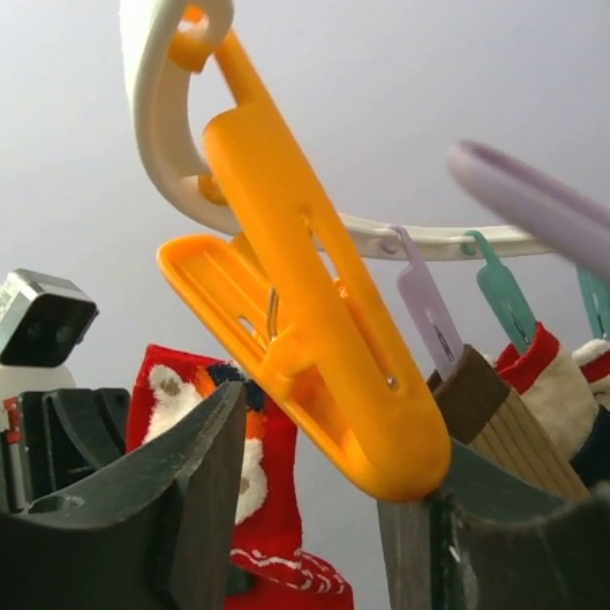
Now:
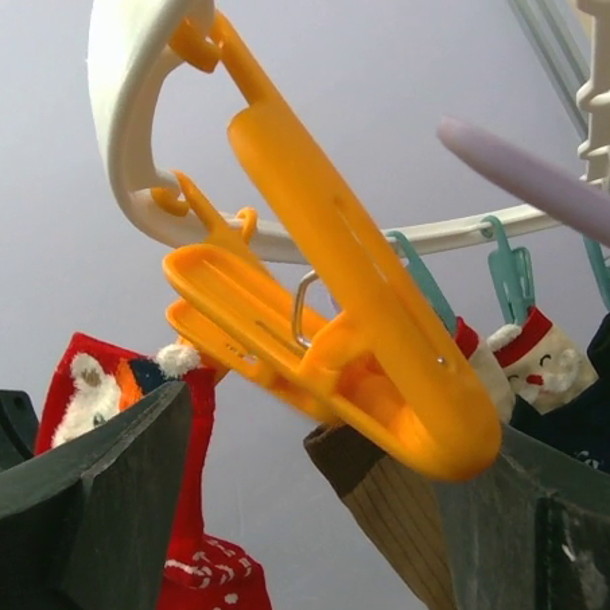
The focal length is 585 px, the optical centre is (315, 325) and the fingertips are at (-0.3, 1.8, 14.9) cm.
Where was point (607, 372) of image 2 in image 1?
out of view
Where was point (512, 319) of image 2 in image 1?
[601, 333]
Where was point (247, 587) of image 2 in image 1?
[335, 607]
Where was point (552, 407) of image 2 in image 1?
out of view
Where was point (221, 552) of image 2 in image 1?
[315, 566]
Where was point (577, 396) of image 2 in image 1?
out of view
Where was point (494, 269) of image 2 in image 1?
[583, 279]
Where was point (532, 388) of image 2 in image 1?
out of view
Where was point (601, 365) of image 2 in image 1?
out of view
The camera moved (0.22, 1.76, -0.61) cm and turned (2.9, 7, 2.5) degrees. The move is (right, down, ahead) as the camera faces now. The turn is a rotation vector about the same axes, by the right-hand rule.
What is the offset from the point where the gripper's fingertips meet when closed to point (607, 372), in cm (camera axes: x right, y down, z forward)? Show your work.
Match in image 1: out of view, so can't triangulate
Estimated depth ≈ 30.1 cm
Right of the camera ≈ 15.2 cm
Down from the camera ≈ 2.4 cm
Offset = (right, down, depth) - fingertips = (15.2, 2.4, 30.1) - (-0.3, 1.8, 14.9) = (15.5, 0.6, 15.2) cm
Between the fingers? no
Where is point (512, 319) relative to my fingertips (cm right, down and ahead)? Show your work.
Match in image 1: (601, 333)
Lens distortion: small
Corrected for the turn = (601, 333) rotated by (-2.9, -7, -2.5) degrees = (518, 351)
Parallax in y = 351 - 319 = 32 px
Pixels from centre = 351 - 325 = 26 px
Depth = (focal length * move down - pixels from centre * move ahead) / parallax = (585 * 1.76 - 26 * (-0.61)) / 32 = (1029.6 - (-15.86)) / 32 = 1045.46 / 32 = 32.7 cm
Right of the camera = (x - centre x) * depth / focal length = (512 - 315) * 32.7 / 585 = 11.0 cm
Down from the camera = (y - centre y) * depth / focal length = (319 - 325) * 32.7 / 585 = -0.3 cm
Offset = (right, down, depth) - fingertips = (11.0, -0.3, 32.7) - (-0.3, 1.8, 14.9) = (11.3, -2.1, 17.8) cm
Between the fingers? no
